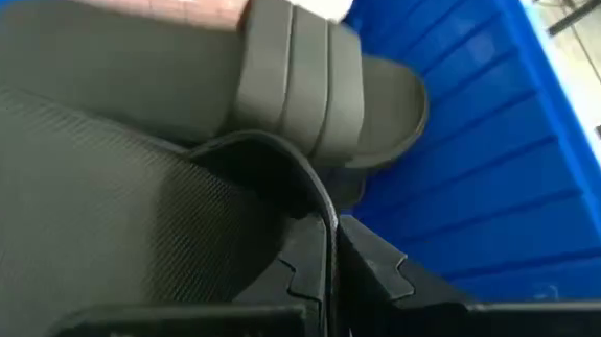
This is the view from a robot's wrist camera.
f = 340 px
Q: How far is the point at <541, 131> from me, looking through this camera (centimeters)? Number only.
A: 19.9
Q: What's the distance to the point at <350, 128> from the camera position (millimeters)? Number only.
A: 216
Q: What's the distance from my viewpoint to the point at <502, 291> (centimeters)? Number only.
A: 20.4
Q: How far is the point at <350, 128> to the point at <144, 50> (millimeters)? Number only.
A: 138
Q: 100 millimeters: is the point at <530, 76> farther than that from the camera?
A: Yes.
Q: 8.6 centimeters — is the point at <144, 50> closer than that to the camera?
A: No.
